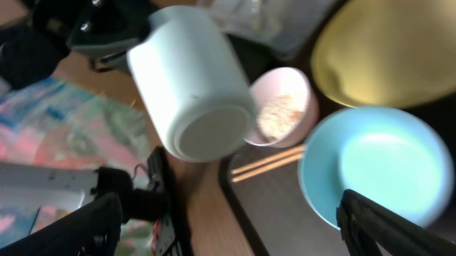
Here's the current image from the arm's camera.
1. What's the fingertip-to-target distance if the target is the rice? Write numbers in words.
two hundred seventy-four millimetres
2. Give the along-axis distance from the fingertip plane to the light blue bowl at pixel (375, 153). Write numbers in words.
one hundred thirty-nine millimetres
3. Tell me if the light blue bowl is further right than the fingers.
yes
